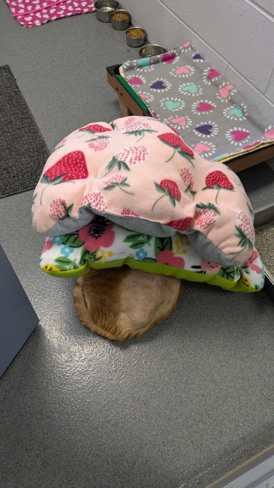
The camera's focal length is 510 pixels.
The distance from the camera to the tan furry animal at (124, 301) is 1.3 m.
